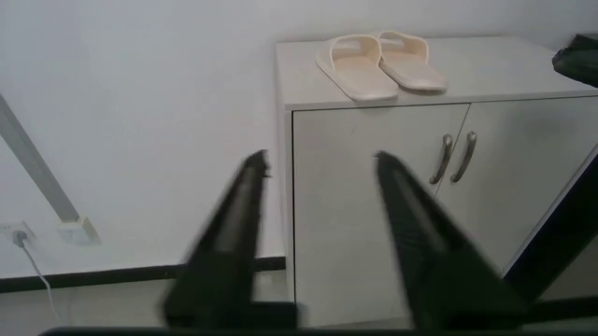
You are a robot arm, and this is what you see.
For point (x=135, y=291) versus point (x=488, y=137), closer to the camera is point (x=488, y=137).
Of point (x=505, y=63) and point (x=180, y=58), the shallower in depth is point (x=505, y=63).
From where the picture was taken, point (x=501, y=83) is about 37.1 cm away.
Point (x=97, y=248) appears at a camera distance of 72.3 cm.
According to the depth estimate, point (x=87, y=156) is 57.9 cm from the camera.
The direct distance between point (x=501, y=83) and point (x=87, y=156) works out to 68.9 cm.
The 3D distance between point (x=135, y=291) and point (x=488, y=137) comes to 85.2 cm.
